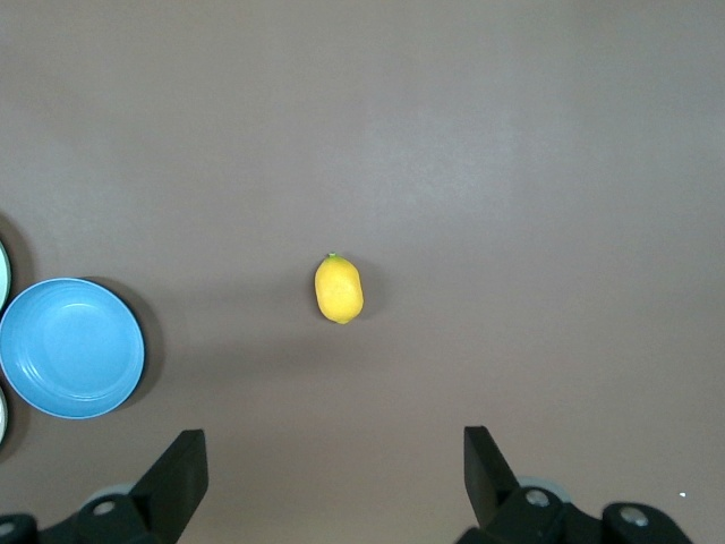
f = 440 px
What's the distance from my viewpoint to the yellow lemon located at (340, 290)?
0.553 meters
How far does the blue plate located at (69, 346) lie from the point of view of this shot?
0.610 meters
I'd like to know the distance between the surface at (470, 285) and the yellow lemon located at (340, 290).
0.184 meters
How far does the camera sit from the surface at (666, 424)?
0.630 meters
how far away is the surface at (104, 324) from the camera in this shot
0.606 meters
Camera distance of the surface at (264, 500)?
0.647 meters
